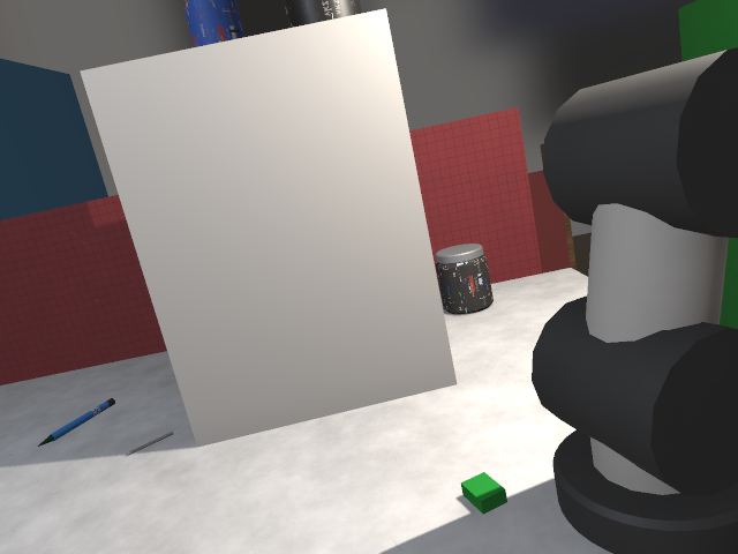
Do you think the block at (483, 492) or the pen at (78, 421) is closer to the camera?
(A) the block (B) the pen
A
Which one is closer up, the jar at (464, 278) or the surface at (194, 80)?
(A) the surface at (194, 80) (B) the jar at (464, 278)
A
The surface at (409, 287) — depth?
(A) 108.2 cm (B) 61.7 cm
B
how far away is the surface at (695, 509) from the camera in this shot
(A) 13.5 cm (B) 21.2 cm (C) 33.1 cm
C
